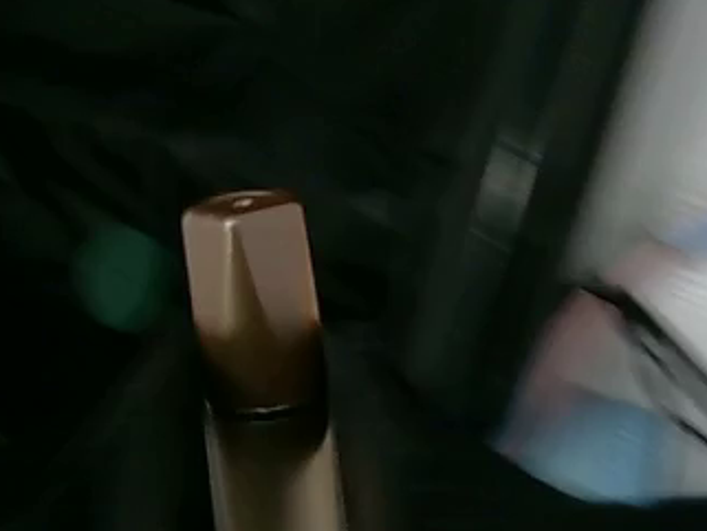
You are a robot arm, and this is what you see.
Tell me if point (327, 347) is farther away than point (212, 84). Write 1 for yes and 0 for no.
0
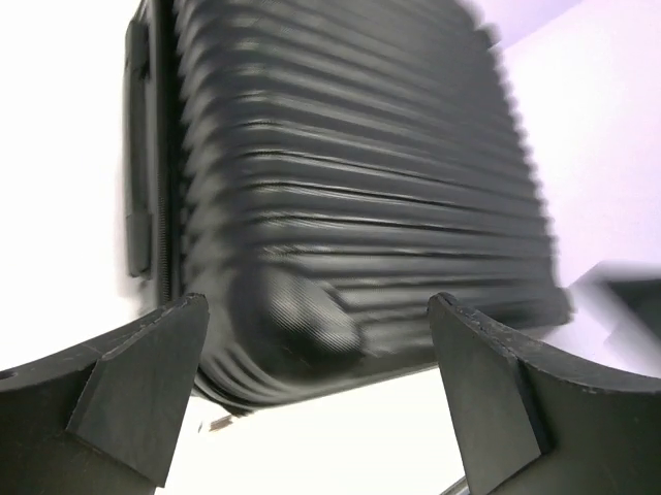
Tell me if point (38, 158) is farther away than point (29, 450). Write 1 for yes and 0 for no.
1
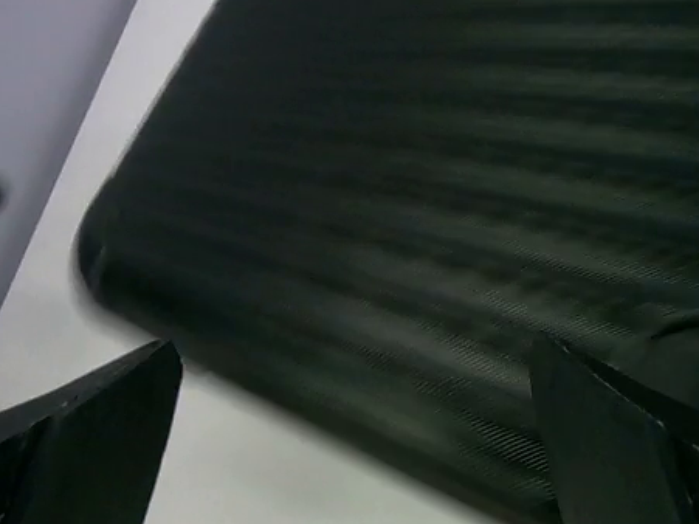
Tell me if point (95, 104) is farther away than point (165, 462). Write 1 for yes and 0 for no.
1
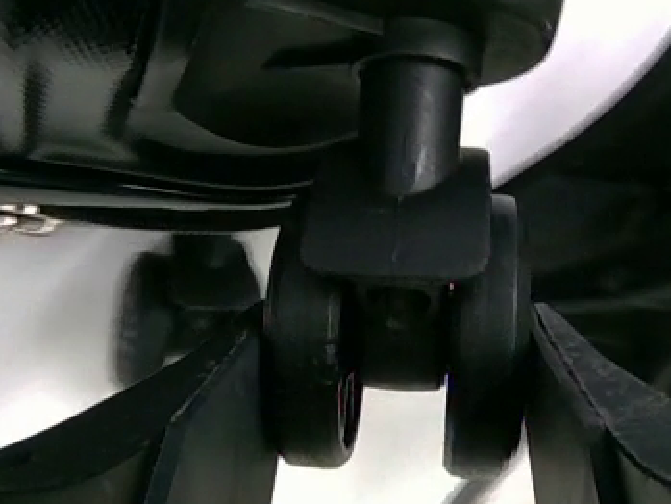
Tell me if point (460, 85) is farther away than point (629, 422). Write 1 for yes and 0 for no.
1
